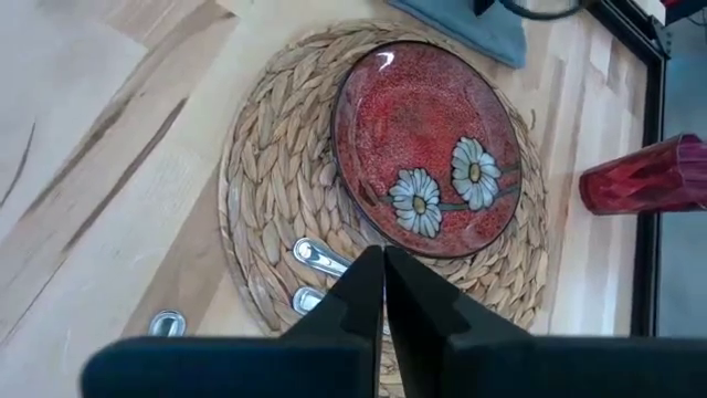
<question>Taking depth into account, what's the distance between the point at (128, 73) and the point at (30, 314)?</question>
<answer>Around 17.5 centimetres.</answer>
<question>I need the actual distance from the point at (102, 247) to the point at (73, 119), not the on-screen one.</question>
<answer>Estimated: 9.1 centimetres.</answer>
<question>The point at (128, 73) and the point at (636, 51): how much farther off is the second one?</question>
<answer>32.1 centimetres behind.</answer>
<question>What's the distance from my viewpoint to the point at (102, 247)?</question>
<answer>Maybe 24.1 centimetres.</answer>
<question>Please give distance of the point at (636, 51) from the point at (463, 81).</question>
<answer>~43.1 centimetres</answer>
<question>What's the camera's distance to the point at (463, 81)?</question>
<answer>That's 37.5 centimetres.</answer>
